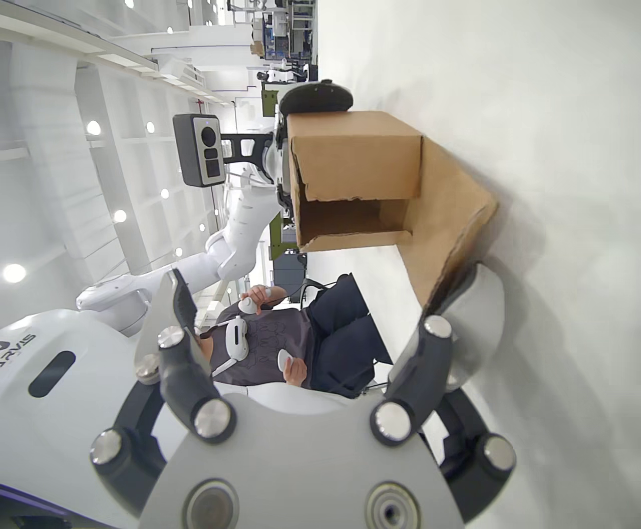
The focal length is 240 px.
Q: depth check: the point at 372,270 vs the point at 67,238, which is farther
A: The point at 67,238
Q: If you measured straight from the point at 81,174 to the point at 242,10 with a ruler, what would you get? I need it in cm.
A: 466.4 centimeters
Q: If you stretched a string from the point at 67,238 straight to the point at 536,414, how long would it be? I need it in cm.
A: 573.5 centimeters
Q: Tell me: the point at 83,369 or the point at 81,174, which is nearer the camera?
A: The point at 83,369
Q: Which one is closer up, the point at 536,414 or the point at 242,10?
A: The point at 536,414
